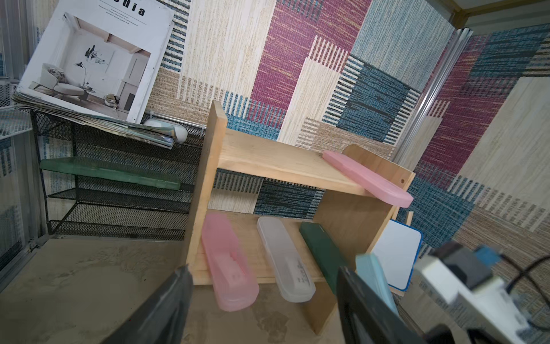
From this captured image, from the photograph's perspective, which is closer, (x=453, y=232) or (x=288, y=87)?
(x=288, y=87)

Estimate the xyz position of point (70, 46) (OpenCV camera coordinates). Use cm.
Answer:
(-35.4, -20.5, 34.8)

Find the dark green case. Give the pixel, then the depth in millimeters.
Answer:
(319, 253), 468 millimeters

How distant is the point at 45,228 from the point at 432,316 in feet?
4.094

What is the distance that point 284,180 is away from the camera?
1.001 feet

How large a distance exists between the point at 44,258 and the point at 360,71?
1039 mm

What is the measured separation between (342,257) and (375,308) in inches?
18.07

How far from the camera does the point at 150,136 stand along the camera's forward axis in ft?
1.179

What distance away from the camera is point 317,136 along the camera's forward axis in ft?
2.329

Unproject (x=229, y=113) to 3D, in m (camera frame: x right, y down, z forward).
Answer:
(-0.111, -0.152, 0.586)

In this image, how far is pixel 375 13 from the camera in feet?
1.903

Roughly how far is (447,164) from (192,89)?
0.888 metres

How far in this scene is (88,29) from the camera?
35.2 cm

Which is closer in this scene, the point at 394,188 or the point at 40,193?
the point at 394,188

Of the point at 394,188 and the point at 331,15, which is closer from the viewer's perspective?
the point at 394,188

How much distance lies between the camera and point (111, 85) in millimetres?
381

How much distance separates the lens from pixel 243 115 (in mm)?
601

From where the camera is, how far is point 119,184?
0.583m

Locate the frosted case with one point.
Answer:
(285,259)
